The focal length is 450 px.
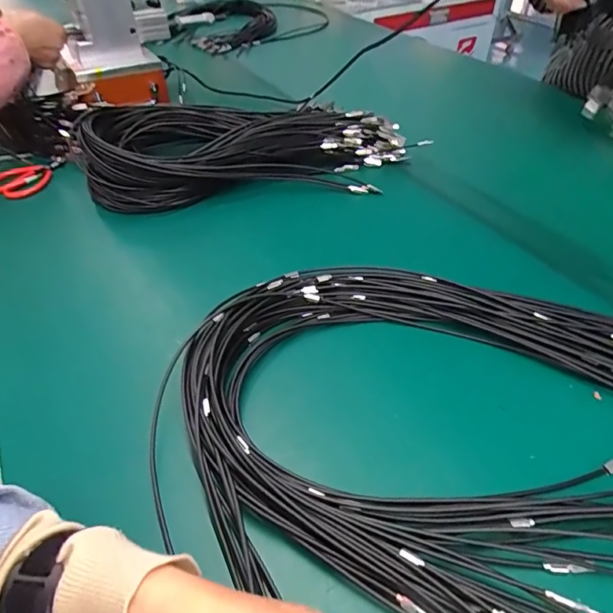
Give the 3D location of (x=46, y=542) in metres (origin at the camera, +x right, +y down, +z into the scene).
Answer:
(-0.152, 0.138, 0.264)

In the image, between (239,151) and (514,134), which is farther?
(514,134)

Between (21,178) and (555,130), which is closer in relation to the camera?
(21,178)

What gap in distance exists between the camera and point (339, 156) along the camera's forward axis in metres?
0.744

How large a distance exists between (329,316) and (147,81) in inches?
25.58

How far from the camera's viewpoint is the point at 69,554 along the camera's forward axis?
0.828ft

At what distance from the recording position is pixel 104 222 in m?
0.722

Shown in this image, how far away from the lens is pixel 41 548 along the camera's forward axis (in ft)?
0.854

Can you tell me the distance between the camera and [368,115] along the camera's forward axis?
730 mm

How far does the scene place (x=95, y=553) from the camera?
26.0 centimetres

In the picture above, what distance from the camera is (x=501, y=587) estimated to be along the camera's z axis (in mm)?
305

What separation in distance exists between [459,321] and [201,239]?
399 mm

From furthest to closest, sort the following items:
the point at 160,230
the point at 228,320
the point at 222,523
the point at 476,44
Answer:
the point at 476,44, the point at 160,230, the point at 228,320, the point at 222,523

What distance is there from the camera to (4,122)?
0.827 m

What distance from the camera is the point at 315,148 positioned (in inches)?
28.36

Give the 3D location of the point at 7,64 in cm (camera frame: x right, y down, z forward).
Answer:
(-43.9, -35.6, 66.2)

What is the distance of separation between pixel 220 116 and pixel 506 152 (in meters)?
0.536

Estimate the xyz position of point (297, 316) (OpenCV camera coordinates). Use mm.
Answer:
(-10, 11, 500)

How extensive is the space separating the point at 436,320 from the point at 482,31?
1.916 metres

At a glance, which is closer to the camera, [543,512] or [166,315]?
[543,512]

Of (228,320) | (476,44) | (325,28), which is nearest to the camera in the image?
(228,320)

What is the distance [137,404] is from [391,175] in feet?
2.100

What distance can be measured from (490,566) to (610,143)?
0.835 m
